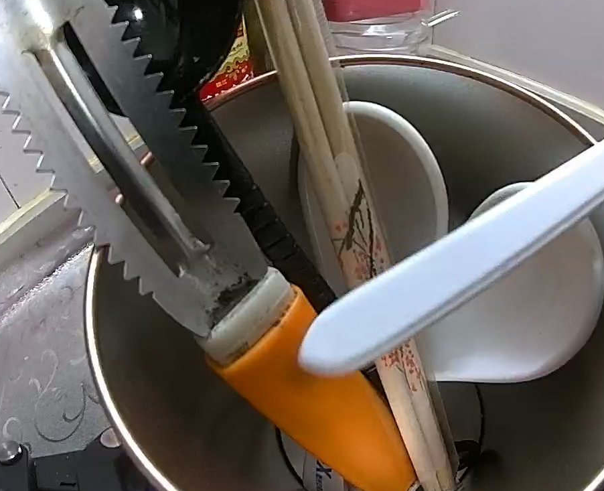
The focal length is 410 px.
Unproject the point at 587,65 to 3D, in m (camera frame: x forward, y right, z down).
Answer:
(0.220, 0.196, -0.129)

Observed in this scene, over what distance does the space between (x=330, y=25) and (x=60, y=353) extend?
0.903 ft

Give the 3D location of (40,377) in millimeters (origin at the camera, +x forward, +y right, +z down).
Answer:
(205, -163, 78)

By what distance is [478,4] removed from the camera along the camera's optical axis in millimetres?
260

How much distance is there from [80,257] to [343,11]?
9.77 inches

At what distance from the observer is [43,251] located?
25.4 centimetres

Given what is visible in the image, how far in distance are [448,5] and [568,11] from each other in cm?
10.4

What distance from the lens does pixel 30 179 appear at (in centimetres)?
23.5

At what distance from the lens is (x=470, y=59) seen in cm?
29.4

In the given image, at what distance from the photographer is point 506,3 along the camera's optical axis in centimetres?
24.1

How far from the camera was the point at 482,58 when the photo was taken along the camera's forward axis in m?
0.29

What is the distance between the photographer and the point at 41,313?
236 mm

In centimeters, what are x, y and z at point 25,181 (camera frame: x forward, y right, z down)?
(23.3, -19.1, -4.1)

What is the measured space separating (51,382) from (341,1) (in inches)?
11.85

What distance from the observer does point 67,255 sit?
10.42 inches

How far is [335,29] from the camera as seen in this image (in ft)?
0.86

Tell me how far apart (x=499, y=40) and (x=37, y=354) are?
395 millimetres
